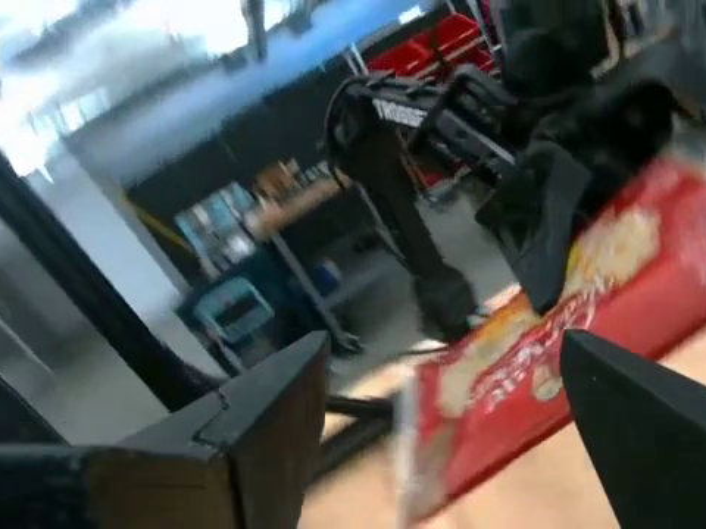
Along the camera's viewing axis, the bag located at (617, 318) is 14.5 centimeters out.
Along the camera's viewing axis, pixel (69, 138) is 400.0 centimeters out.
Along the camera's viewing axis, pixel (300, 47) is 415.2 centimeters out.
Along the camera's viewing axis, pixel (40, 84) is 383.4 centimeters out.
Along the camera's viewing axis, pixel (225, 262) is 271.7 centimeters out.
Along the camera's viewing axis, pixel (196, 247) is 269.4 centimeters out.
